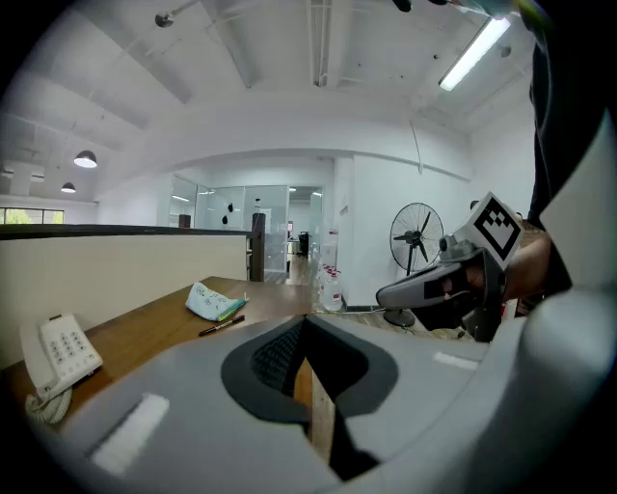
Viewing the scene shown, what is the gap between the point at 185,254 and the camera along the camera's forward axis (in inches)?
22.91

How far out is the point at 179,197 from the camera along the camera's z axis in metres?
2.89

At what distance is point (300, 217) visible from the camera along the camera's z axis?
447.9 centimetres

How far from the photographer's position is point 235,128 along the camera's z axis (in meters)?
1.76

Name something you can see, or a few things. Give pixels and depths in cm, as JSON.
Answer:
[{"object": "pouch", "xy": [215, 302], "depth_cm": 42.2}]

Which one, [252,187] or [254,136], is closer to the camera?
[254,136]

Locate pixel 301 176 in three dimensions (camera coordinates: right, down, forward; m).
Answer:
(-0.113, -1.820, 3.630)

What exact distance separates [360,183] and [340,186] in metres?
1.03

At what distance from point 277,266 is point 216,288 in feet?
11.07

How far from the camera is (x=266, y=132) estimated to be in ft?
5.72

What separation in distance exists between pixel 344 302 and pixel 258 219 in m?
1.66

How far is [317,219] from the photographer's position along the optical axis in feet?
13.44

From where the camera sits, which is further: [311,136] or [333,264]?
[333,264]

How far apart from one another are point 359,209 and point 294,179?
8.138ft

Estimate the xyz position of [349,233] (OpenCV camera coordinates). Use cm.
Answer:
(63.2, -17.0, 203.6)

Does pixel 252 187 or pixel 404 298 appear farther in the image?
pixel 252 187

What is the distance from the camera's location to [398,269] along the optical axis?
1.76 m

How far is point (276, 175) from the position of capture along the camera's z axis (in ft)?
11.96
